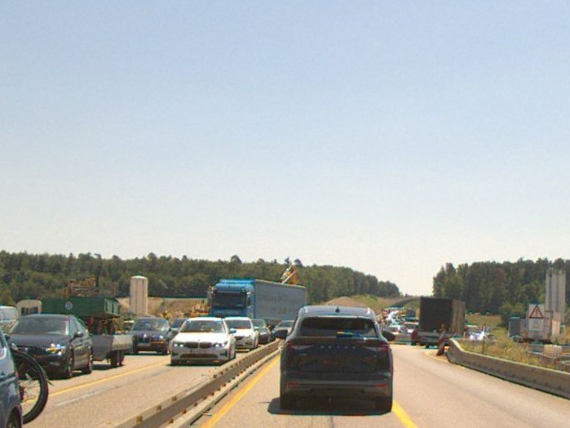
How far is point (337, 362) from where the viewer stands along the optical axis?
1974 centimetres

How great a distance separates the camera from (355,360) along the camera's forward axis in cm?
1972

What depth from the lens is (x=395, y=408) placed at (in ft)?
69.7

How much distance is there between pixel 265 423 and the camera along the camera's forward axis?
18087 mm

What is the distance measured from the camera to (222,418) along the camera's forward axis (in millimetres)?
19159

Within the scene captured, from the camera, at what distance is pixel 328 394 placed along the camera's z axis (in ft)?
65.0
